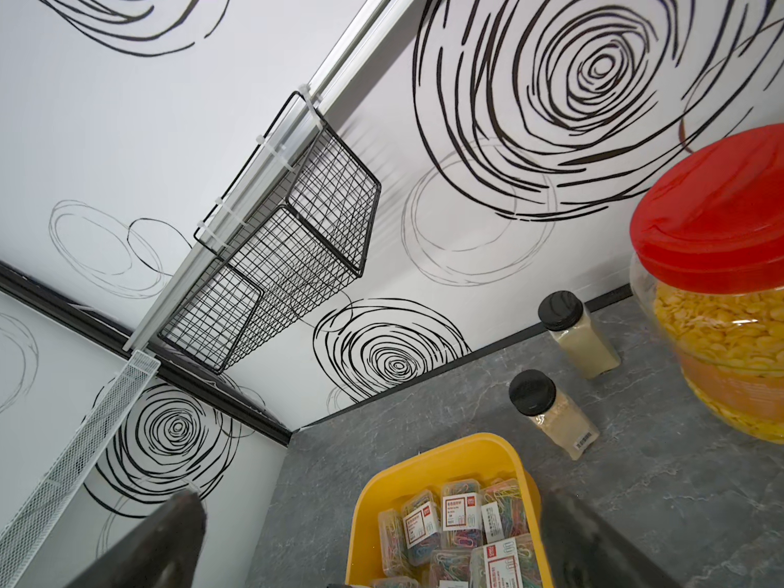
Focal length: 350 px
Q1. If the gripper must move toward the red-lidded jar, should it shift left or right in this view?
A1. right

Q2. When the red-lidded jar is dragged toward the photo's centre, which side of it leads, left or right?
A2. left

